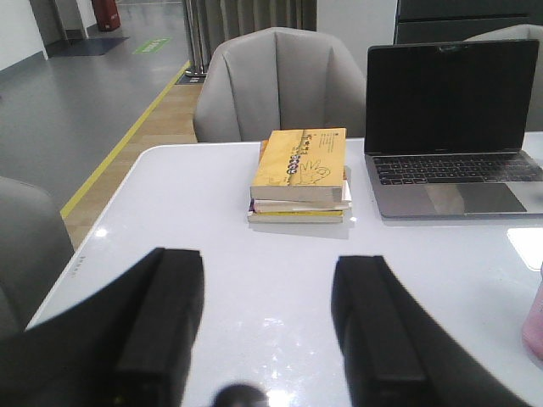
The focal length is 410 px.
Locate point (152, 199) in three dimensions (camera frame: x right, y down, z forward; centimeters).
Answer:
(-21.9, 2.7, 76.0)

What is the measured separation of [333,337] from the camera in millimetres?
487

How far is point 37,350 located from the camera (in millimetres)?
67

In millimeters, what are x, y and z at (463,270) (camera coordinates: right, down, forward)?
(258, 115, 565)

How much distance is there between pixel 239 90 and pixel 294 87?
0.506 feet

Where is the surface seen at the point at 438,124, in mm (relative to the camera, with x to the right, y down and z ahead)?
(319, -116, 805)

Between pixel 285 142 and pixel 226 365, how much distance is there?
43.3cm

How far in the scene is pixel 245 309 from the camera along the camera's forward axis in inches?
20.93

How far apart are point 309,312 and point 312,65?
78.2cm

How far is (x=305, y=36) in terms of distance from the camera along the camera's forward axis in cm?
114.4

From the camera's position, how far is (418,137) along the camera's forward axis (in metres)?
0.82

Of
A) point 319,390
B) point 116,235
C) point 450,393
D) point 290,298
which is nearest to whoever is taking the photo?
point 450,393

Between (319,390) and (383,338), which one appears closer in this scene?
(383,338)

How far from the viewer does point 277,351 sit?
47.7 cm

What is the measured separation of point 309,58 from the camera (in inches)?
44.52

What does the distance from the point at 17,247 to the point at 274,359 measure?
0.54 m

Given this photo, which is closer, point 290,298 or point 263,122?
point 290,298

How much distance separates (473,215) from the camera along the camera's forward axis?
2.151 feet

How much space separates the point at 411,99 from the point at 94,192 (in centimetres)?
193.5

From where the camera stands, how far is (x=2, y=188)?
73.2 centimetres

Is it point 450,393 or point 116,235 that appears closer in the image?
point 450,393

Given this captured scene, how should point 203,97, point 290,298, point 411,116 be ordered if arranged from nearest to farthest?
point 290,298
point 411,116
point 203,97

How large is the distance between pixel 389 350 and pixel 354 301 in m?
0.02
